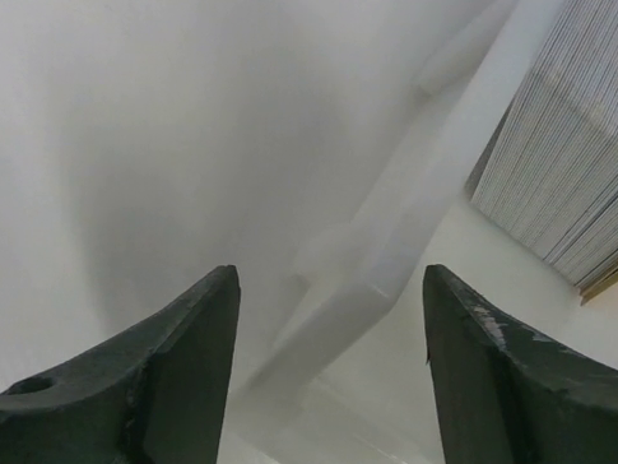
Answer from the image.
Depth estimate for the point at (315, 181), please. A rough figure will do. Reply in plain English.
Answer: The camera is separated from the point at (315, 181) by 20 cm.
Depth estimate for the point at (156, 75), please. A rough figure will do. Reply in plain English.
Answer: The camera is separated from the point at (156, 75) by 19 cm.
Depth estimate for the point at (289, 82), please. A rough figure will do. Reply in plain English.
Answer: The camera is separated from the point at (289, 82) by 20 cm.
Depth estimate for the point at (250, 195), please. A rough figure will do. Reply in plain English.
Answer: The camera is separated from the point at (250, 195) by 19 cm.
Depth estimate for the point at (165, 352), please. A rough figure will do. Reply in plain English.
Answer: The camera is separated from the point at (165, 352) by 9 cm.
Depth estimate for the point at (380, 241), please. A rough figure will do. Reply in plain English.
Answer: The camera is separated from the point at (380, 241) by 12 cm.
